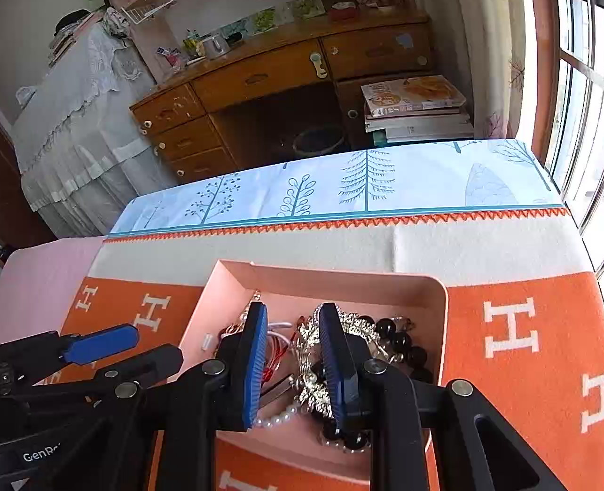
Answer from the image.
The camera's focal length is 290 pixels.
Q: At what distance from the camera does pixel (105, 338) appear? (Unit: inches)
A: 6.2in
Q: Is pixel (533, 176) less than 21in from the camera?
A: yes
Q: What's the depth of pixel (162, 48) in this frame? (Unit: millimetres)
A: 1049mm
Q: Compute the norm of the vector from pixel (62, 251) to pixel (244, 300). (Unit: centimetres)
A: 96.3cm
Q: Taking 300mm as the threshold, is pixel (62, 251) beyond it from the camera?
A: yes
